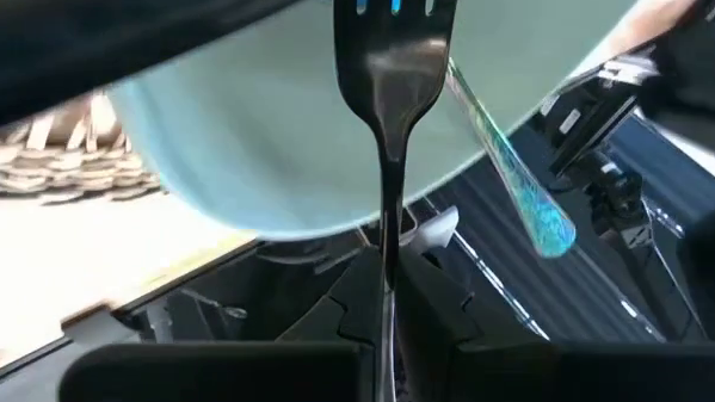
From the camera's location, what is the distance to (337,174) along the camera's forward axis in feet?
0.45

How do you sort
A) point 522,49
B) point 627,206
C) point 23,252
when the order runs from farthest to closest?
point 627,206 > point 23,252 > point 522,49

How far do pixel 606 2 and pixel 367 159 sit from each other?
0.293 ft

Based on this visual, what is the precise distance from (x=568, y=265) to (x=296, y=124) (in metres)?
2.00

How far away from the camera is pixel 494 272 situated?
6.015 ft

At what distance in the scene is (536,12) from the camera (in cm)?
12.9

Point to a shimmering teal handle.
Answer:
(512, 172)

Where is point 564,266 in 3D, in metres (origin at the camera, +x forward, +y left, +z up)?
(1.820, -0.972, -0.309)

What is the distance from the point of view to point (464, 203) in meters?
2.01

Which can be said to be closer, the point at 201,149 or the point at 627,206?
the point at 201,149

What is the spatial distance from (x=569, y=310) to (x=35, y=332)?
6.361 feet

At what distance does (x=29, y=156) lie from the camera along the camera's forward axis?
12.3cm

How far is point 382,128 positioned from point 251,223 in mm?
46

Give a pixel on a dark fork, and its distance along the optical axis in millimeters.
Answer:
(389, 76), 86 millimeters

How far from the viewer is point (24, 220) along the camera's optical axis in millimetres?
157

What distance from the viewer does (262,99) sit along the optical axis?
12.8 centimetres

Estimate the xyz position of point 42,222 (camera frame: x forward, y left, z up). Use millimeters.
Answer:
(162, 135, -9)

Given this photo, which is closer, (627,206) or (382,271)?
(382,271)

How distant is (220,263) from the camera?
0.933 ft
